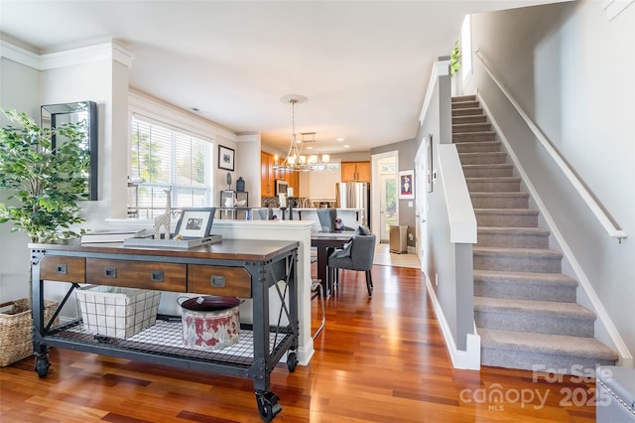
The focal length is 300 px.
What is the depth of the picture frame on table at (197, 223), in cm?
199.1
